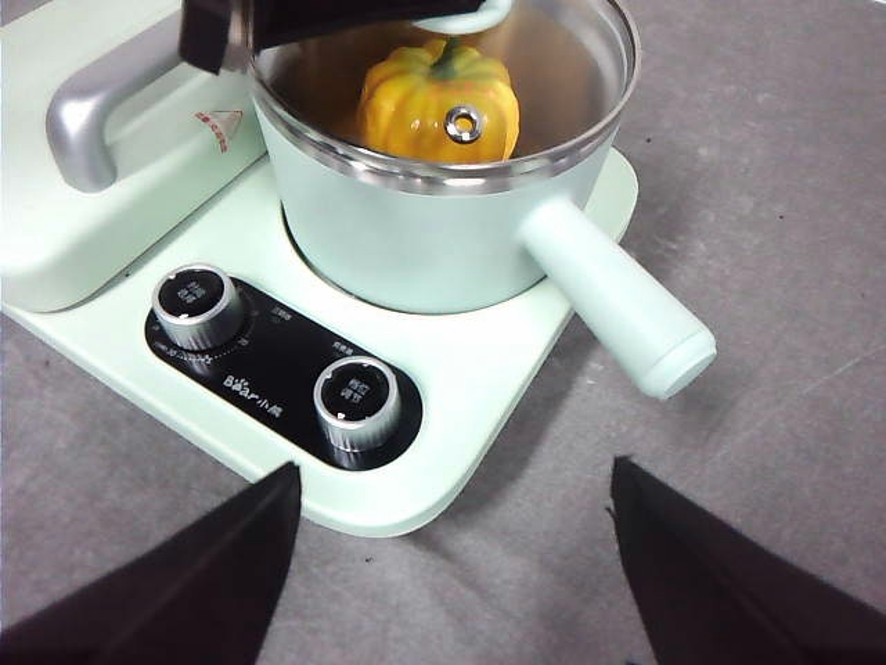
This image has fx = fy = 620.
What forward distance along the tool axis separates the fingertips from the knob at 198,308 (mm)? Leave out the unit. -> 143
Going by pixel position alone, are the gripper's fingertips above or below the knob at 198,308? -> below
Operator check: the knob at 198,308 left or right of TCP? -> left
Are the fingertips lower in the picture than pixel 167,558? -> no
